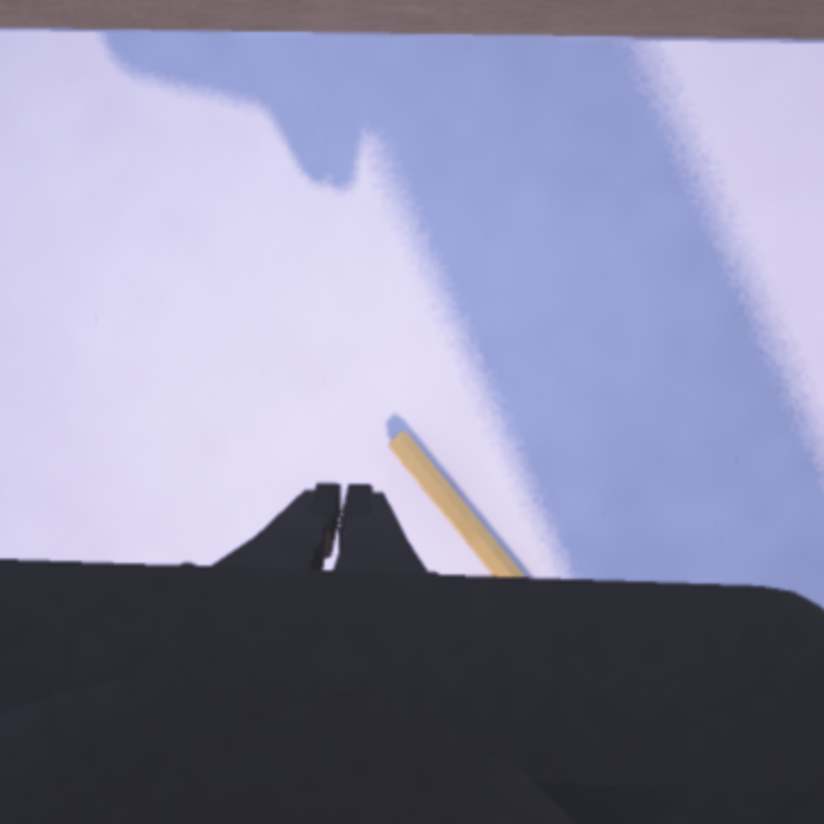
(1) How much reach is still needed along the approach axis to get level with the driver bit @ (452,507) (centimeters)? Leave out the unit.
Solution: 7.7
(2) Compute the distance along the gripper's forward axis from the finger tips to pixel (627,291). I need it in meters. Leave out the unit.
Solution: 0.089
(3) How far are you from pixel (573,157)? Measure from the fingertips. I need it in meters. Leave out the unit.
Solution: 0.148
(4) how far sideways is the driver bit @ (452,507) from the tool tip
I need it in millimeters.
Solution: right by 30
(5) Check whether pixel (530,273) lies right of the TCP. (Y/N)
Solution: Y
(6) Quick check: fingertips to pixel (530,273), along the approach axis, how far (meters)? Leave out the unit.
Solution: 0.100
